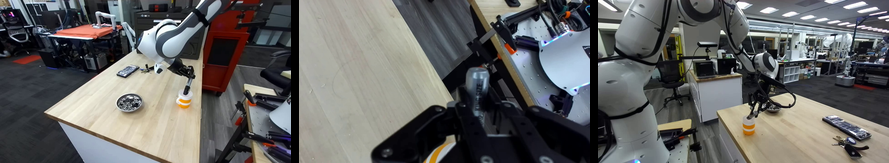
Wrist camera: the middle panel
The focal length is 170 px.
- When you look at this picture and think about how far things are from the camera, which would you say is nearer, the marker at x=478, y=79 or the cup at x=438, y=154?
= marker
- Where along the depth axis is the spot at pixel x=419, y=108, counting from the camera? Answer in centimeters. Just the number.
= 29.0
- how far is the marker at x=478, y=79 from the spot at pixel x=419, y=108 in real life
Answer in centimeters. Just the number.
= 16.4
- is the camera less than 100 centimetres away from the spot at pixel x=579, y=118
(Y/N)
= Y
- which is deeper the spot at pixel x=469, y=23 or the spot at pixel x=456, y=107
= spot at pixel x=469, y=23
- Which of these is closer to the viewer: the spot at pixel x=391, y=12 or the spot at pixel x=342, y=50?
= spot at pixel x=342, y=50
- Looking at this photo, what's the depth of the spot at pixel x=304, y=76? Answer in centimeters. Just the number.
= 23.2
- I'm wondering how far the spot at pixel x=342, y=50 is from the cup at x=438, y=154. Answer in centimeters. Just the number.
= 22.4
